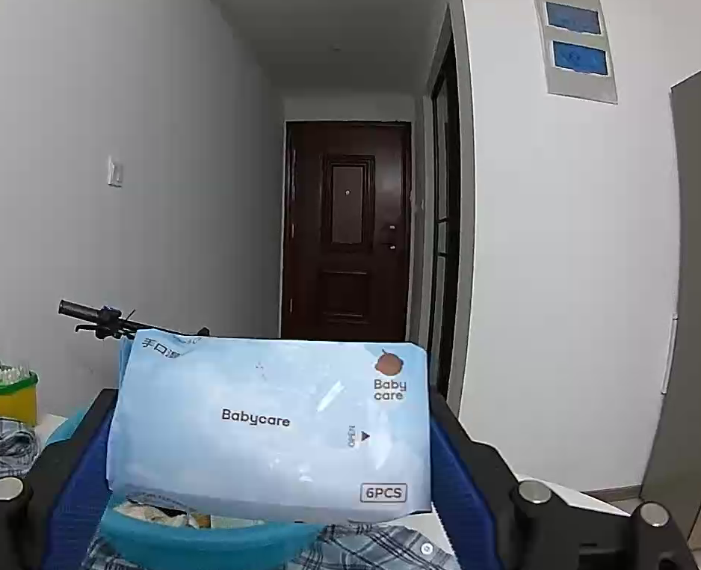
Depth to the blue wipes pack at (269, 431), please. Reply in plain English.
The distance between the lens and the blue wipes pack at (269, 431) is 0.1 m.

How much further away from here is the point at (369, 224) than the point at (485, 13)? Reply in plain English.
From the camera, the point at (369, 224) is more distant than the point at (485, 13) by 2.8 m.

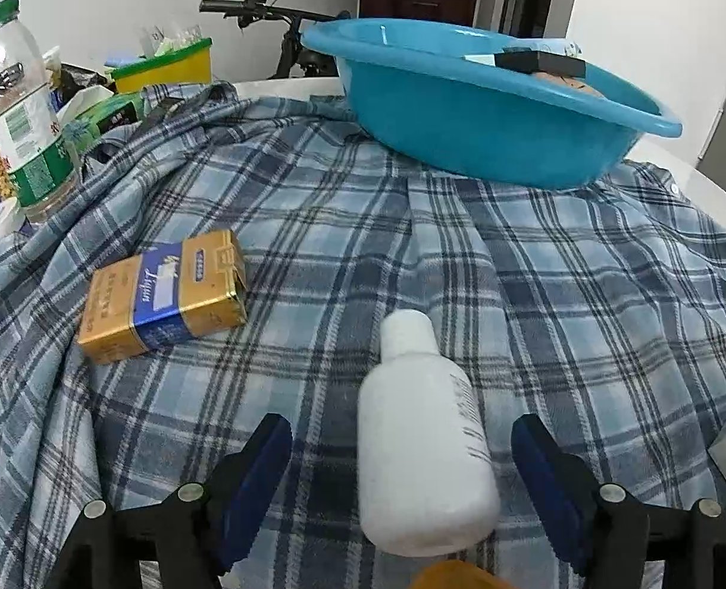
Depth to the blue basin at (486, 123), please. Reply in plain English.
The distance between the lens and the blue basin at (486, 123) is 0.2 m.

